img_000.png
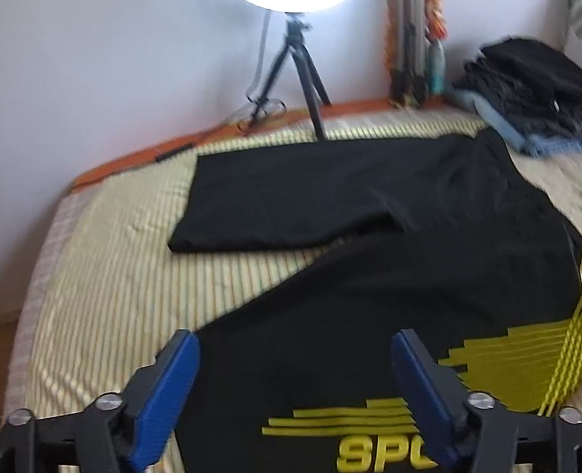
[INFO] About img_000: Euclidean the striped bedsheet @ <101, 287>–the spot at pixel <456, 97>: 69 centimetres
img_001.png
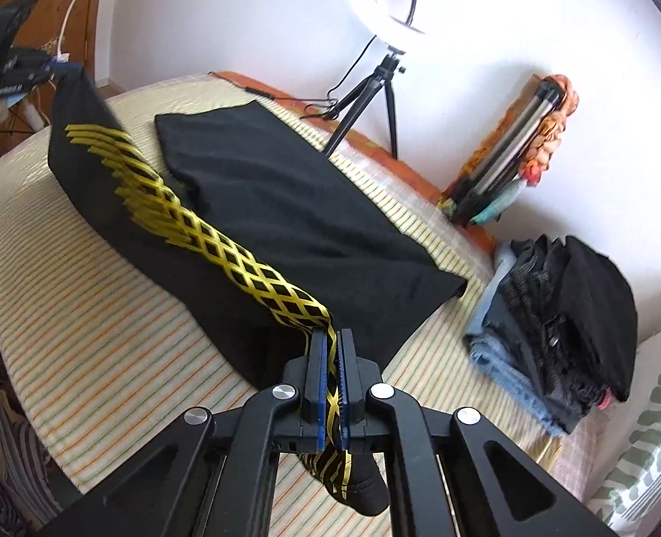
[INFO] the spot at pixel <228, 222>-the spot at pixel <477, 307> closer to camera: The spot at pixel <228, 222>
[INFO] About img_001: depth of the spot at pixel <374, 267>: 29 centimetres
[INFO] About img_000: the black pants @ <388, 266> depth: 29 centimetres
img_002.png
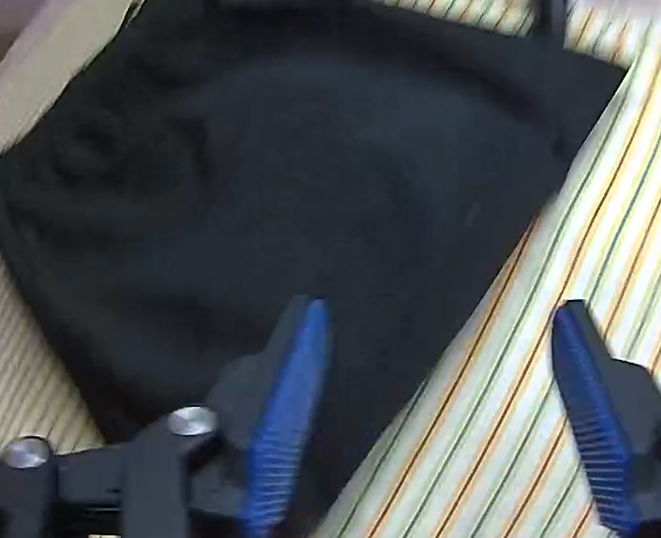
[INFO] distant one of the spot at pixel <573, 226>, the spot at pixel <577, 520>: The spot at pixel <573, 226>
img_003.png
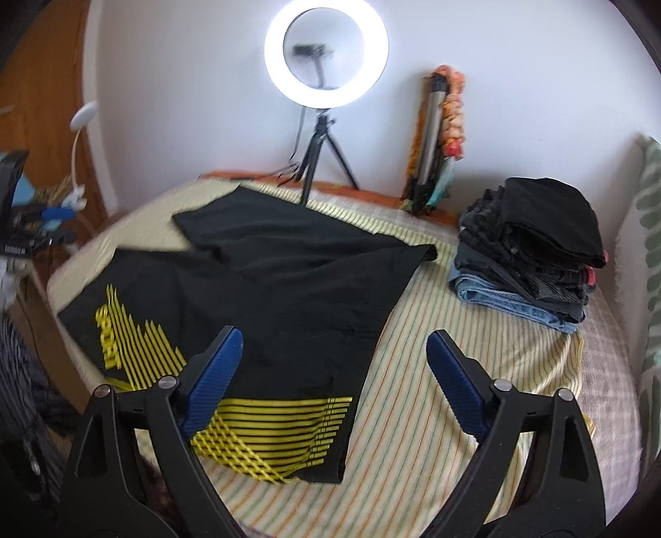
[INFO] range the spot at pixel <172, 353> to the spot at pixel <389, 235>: 35 centimetres
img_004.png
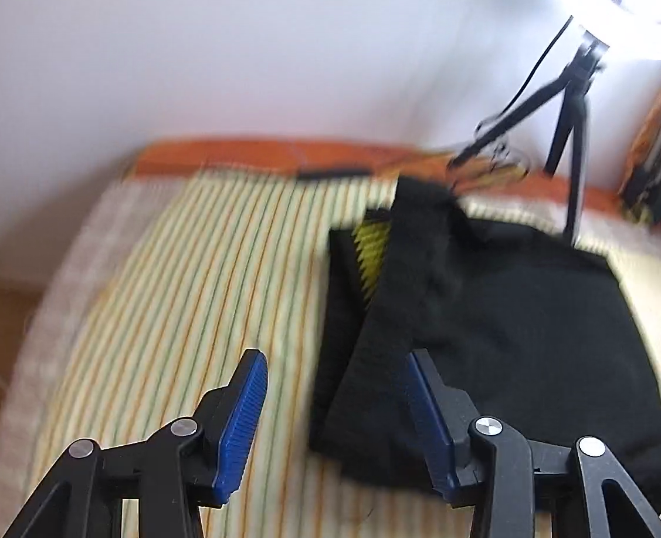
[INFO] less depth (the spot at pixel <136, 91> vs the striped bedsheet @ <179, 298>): The striped bedsheet @ <179, 298>
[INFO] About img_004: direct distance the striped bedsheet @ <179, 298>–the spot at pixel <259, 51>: 27 centimetres
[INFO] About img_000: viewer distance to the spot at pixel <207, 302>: 29 centimetres
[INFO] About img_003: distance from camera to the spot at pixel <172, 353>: 23 centimetres
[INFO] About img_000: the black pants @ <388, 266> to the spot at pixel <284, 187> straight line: 16 centimetres
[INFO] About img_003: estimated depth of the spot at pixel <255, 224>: 43 centimetres
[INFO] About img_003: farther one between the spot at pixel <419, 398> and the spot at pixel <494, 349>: The spot at pixel <494, 349>
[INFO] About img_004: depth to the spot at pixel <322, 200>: 31 centimetres
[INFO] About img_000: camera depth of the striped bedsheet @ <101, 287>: 32 centimetres
